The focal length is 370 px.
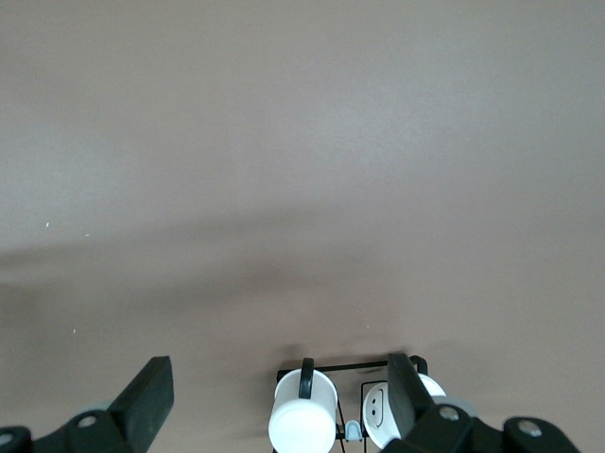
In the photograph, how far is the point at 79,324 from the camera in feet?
2.022

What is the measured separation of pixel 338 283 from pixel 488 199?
262 millimetres

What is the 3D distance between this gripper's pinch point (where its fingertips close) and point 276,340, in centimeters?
46.0

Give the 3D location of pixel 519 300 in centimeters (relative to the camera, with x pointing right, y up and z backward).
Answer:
(34.0, -11.5, -57.5)

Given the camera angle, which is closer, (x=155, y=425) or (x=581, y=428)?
(x=155, y=425)

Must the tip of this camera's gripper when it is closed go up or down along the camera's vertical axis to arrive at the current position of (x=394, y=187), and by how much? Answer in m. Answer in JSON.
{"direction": "up", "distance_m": 0.122}

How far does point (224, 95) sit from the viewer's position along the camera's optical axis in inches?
21.40

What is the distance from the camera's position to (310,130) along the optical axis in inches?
21.53

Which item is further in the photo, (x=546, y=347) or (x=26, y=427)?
(x=26, y=427)

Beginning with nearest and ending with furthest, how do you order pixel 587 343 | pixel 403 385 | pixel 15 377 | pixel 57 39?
pixel 403 385 < pixel 57 39 < pixel 587 343 < pixel 15 377

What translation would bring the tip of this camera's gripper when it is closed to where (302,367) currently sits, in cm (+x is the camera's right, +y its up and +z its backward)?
(0.8, -13.0, -33.1)

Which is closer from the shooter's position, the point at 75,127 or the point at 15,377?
the point at 75,127

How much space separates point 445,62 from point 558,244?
1.068 feet

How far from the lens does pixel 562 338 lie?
581 mm

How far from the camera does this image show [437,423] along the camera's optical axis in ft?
0.327

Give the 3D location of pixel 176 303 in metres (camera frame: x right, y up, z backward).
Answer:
(-0.212, -0.125, -0.603)

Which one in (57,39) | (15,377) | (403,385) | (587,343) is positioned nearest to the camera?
(403,385)

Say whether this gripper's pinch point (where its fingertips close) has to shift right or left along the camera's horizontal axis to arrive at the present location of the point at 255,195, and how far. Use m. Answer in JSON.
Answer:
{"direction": "left", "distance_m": 0.065}

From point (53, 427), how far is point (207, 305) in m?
0.373

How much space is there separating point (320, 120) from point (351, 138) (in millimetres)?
52

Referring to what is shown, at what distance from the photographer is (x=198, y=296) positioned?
59.9cm

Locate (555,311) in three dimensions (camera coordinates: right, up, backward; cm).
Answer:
(39.8, -13.3, -57.5)

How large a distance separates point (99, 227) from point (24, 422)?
1.288 ft

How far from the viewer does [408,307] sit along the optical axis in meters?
0.585

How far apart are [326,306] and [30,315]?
1.653ft

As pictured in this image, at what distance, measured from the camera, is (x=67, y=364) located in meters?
0.630

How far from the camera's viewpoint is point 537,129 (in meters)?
0.531
